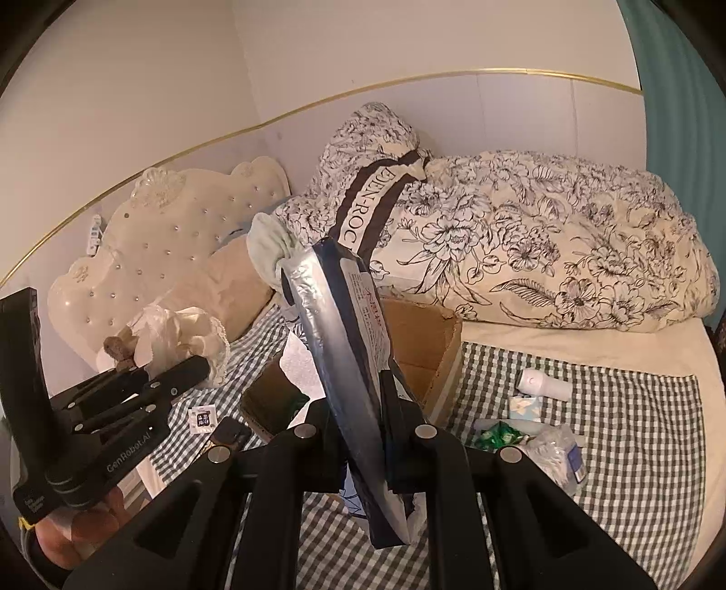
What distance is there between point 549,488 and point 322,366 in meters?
0.07

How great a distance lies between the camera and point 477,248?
51.4 centimetres

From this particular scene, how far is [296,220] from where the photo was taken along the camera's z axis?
721 mm

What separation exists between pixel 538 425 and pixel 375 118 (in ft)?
3.32

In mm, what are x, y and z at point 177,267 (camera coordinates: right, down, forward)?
(-912, -187, 1150)

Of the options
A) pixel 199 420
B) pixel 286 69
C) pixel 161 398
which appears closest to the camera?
pixel 161 398

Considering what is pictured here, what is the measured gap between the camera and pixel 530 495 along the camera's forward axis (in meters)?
0.05

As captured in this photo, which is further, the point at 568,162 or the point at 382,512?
the point at 568,162

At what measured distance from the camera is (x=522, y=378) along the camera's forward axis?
0.38 meters

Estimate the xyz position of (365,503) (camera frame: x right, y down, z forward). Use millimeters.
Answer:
(1, 69, 79)

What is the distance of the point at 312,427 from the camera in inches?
3.10

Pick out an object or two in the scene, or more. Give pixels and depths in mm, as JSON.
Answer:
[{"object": "silver-and-navy packet", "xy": [350, 345], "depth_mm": 80}]

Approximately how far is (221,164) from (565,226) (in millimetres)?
1646

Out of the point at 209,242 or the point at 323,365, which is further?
the point at 209,242

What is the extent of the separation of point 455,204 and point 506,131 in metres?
0.67

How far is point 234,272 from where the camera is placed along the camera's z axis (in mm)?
769

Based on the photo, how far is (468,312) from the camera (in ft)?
1.76

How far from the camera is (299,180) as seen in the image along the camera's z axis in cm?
162.2
